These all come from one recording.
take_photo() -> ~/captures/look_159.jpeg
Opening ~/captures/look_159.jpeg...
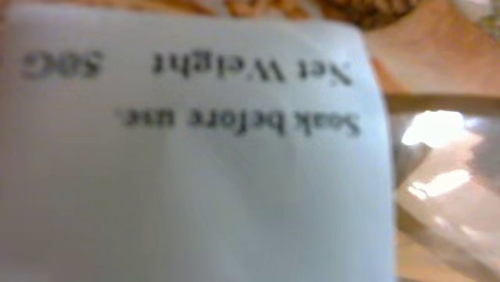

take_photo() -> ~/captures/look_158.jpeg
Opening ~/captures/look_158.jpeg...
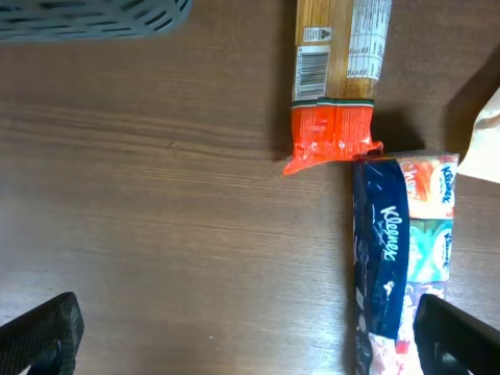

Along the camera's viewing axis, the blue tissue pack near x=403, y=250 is twenty-seven centimetres out.
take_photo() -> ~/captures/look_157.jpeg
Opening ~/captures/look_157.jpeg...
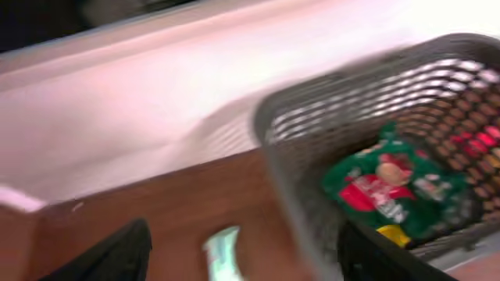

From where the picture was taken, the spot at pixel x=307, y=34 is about forty-four centimetres away.
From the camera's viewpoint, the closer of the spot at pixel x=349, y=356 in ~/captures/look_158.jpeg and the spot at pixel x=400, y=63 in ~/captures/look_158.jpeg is the spot at pixel x=400, y=63 in ~/captures/look_158.jpeg.
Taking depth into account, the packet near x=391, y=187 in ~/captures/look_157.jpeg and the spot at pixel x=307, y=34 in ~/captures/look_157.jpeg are thirty-three centimetres apart.
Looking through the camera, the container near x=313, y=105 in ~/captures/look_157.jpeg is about forty-five centimetres away.
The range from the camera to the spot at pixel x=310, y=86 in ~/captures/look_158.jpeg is twenty-seven centimetres.
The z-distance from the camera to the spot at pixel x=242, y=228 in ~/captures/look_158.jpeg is thirty-four centimetres.
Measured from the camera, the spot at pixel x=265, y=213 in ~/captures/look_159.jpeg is six centimetres away.
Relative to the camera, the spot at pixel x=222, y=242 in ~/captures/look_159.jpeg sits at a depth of six centimetres.
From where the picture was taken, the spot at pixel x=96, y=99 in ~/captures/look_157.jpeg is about forty-five centimetres away.
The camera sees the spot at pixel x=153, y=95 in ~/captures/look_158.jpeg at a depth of thirty-two centimetres.
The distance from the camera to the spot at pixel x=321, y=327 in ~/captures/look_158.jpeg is thirty-six centimetres.
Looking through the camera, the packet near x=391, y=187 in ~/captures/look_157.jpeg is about forty-eight centimetres away.
